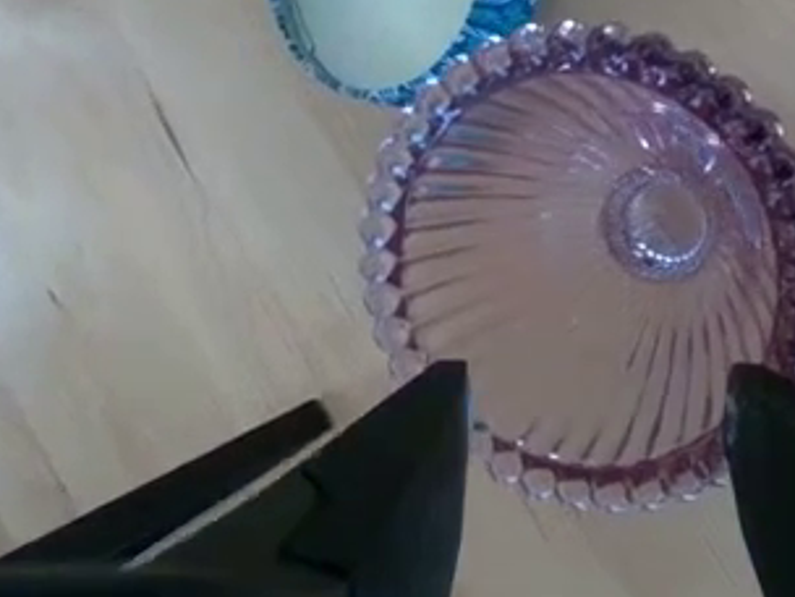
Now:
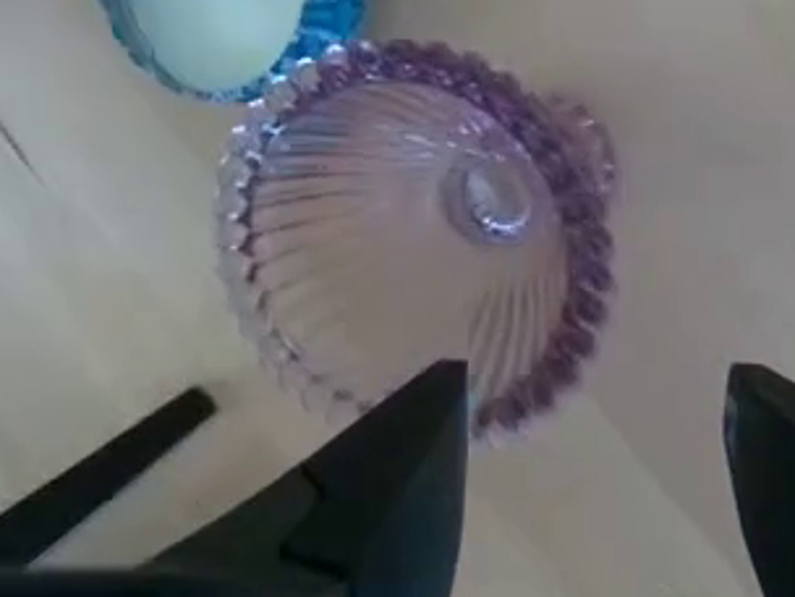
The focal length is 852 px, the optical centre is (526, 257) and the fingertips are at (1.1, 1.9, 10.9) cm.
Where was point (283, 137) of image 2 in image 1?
[454, 125]
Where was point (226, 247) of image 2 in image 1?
[371, 240]
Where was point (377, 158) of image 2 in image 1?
[547, 163]
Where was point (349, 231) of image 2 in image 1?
[504, 239]
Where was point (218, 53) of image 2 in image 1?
[379, 51]
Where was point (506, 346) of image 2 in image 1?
[665, 398]
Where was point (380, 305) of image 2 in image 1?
[522, 325]
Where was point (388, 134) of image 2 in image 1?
[563, 137]
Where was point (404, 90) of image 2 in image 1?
[595, 86]
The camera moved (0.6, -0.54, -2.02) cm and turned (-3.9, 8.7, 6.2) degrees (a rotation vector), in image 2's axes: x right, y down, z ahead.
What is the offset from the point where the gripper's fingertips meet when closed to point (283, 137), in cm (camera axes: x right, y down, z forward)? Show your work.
Same point in image 1: (454, 125)
Lens distortion: small
With the camera's turn undone = (454, 125) rotated by (3.9, -8.7, -6.2) degrees = (302, 77)
Shift in y = 77 − 137 = -60 px
Pixels from centre = 77 − 257 = -180 px
Depth = (focal length × move down − pixels from centre × move ahead) / shift = (852 × (-0.54) − (-180) × (-2.02)) / (-60) = (-460.08 − 363.6) / (-60) = -823.68 / (-60) = 13.7 cm
Right of the camera = (x − centre x) × depth / focal length = (283 − 526) × 13.7 / 852 = -3.9 cm
Down from the camera = (y − centre y) × depth / focal length = (137 − 257) × 13.7 / 852 = -1.9 cm
Offset = (right, down, depth) − fingertips = (-3.9, -1.9, 13.7) − (1.1, 1.9, 10.9) = (-5.0, -3.8, 2.8) cm
Is that point where the fingertips would close? no
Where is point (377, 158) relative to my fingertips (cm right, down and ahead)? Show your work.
Same point in image 1: (547, 163)
Lens distortion: small
With the camera's turn undone = (547, 163) rotated by (3.9, -8.7, -6.2) degrees = (403, 108)
Shift in y = 108 − 158 = -50 px
Pixels from centre = 108 − 257 = -149 px
Depth = (focal length × move down − pixels from centre × move ahead) / shift = (852 × (-0.54) − (-149) × (-2.02)) / (-50) = (-460.08 − 300.98) / (-50) = -761.06 / (-50) = 15.2 cm
Right of the camera = (x − centre x) × depth / focal length = (377 − 526) × 15.2 / 852 = -2.7 cm
Down from the camera = (y − centre y) × depth / focal length = (158 − 257) × 15.2 / 852 = -1.8 cm
Offset = (right, down, depth) − fingertips = (-2.7, -1.8, 15.2) − (1.1, 1.9, 10.9) = (-3.8, -3.7, 4.3) cm
Is that point where the fingertips would close? no
